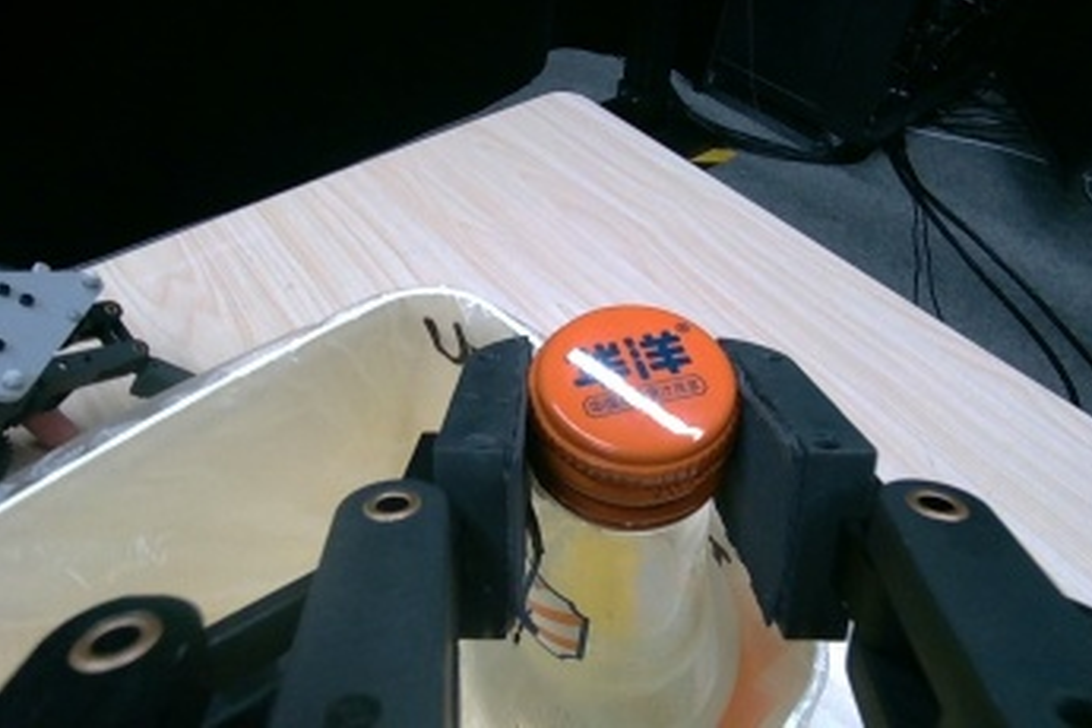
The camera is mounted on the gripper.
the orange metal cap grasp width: 2.5 centimetres
